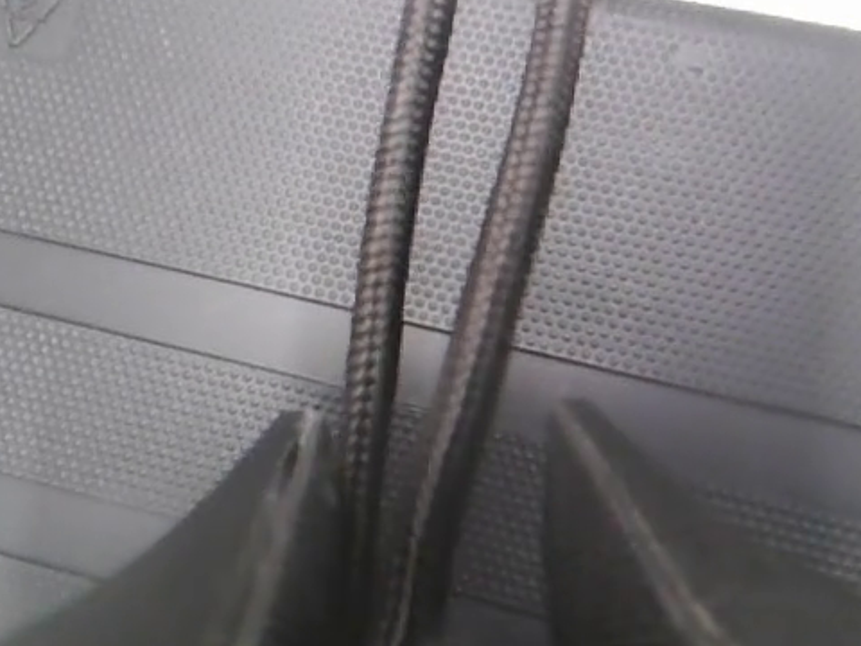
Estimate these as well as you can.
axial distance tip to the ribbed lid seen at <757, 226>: 28 mm
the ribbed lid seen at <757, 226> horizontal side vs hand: Right
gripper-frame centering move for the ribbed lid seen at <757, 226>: Right by 48 mm and up by 31 mm
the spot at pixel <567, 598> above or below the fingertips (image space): Below
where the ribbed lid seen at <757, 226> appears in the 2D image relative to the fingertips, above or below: Above
